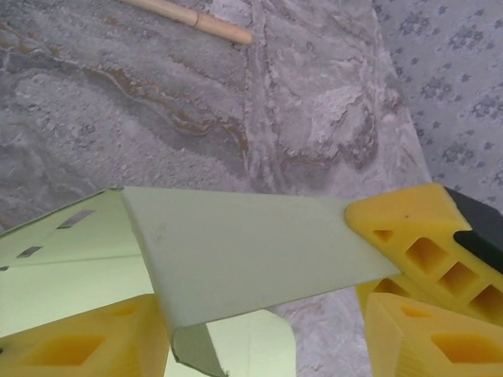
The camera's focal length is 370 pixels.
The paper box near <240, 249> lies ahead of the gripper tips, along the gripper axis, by 0.5 centimeters.
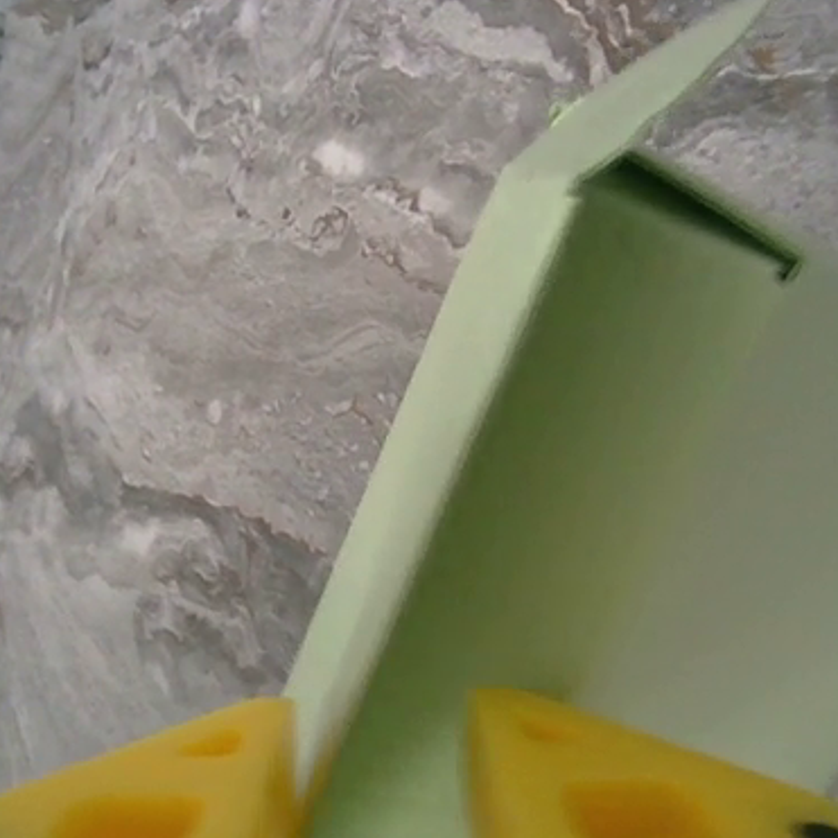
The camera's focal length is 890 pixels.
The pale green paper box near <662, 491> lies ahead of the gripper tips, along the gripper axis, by 1.4 centimeters.
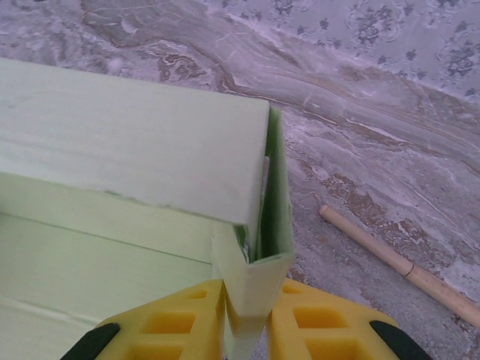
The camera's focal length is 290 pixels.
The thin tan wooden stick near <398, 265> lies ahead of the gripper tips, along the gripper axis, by 10.4 centimeters.
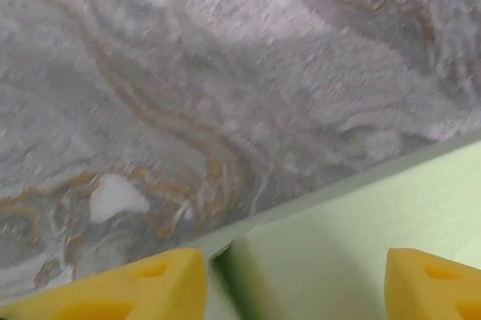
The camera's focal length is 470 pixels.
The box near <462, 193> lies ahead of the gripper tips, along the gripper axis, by 3.1 centimeters.
